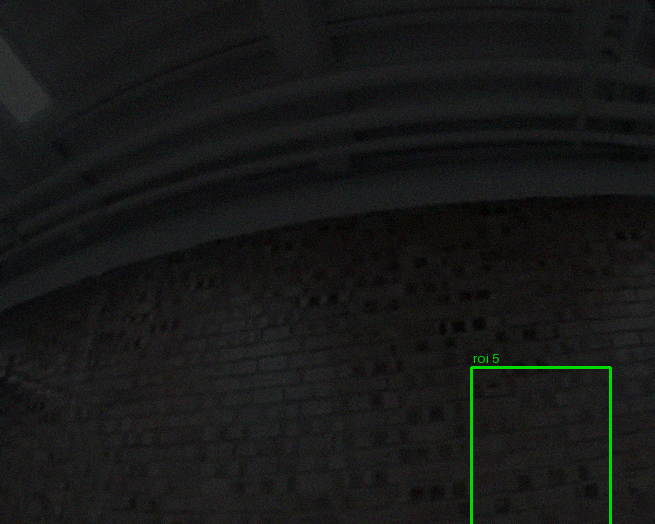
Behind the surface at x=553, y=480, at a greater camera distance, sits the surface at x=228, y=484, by 353 millimeters.
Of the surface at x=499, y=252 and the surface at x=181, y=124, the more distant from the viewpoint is the surface at x=181, y=124.
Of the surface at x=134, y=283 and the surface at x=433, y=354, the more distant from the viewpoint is the surface at x=134, y=283.
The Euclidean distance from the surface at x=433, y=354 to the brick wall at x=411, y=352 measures 75 millimeters.
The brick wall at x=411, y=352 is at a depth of 1174 millimeters.
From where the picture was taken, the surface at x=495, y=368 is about 1033 millimeters away.
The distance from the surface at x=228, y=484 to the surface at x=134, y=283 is 1212 millimeters.
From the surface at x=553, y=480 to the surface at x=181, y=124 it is 1921 millimeters.
